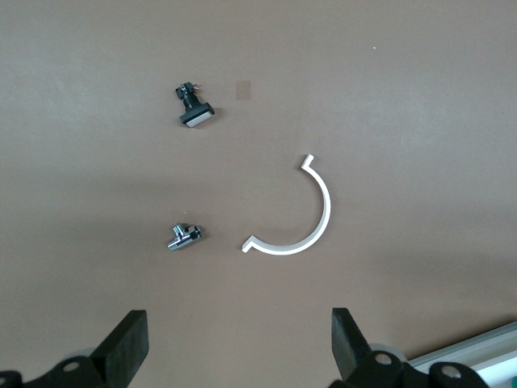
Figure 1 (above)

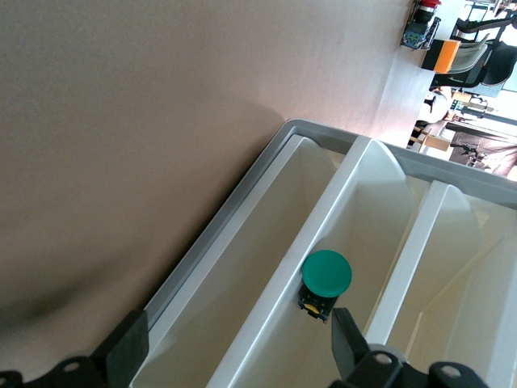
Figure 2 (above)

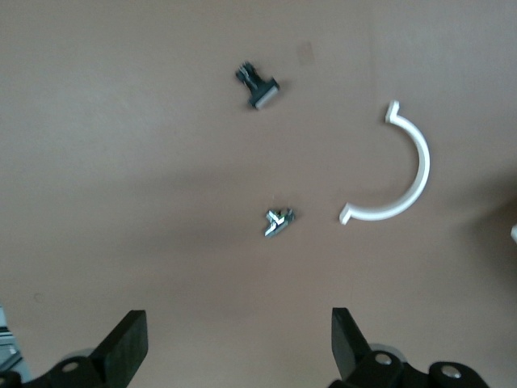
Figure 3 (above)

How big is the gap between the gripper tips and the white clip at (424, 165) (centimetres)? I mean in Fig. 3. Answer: Approximately 40.7 centimetres
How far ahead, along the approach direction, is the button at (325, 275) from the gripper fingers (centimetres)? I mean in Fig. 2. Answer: Approximately 6.0 centimetres
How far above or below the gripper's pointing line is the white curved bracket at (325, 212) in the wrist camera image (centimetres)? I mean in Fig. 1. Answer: 0.6 centimetres up
